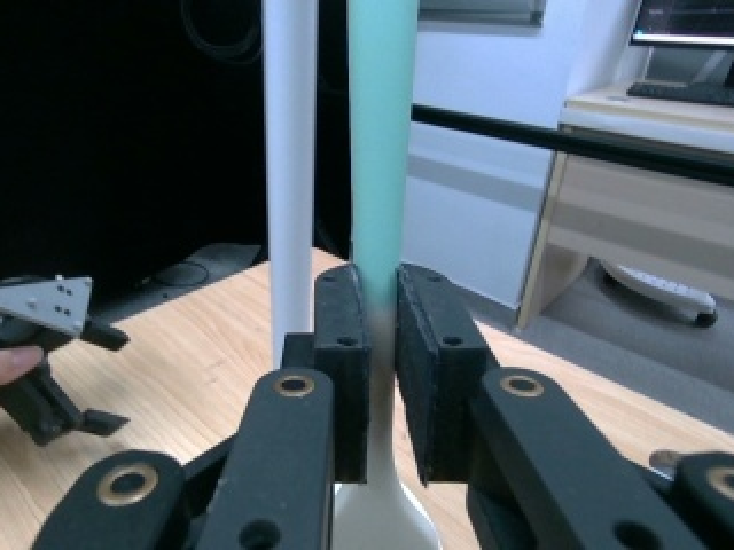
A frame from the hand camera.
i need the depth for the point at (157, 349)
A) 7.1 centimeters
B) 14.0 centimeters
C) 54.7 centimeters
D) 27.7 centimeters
C
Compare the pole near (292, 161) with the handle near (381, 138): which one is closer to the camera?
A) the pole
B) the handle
B
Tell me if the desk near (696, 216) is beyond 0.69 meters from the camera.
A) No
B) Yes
B
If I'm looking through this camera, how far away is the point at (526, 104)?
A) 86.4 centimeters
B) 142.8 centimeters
B
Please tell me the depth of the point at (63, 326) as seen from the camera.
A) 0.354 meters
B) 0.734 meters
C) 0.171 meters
A
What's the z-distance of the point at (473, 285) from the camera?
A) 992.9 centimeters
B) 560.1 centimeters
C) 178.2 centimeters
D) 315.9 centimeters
C
